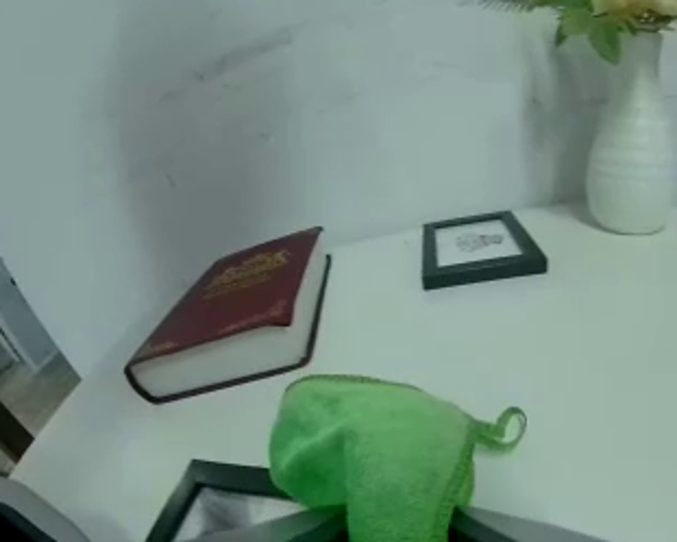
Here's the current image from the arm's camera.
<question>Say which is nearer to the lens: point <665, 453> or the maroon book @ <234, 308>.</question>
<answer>point <665, 453></answer>
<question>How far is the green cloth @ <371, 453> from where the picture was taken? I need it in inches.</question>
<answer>3.5in</answer>
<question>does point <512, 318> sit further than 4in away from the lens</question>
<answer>yes</answer>
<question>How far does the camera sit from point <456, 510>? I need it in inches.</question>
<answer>2.9in</answer>
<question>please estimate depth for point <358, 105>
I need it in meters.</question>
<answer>0.405m</answer>
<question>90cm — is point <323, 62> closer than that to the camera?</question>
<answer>yes</answer>
